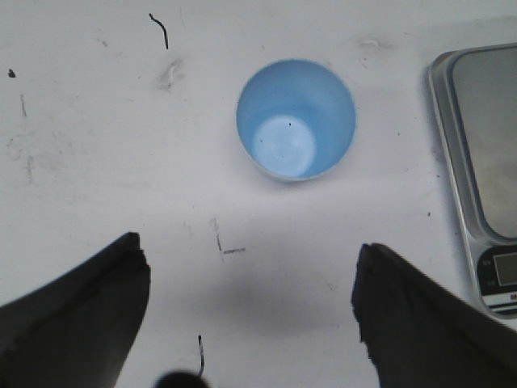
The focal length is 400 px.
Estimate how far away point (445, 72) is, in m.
0.30
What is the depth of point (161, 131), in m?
0.32
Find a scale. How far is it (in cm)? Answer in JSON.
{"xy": [472, 81], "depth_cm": 29.7}
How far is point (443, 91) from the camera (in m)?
0.30
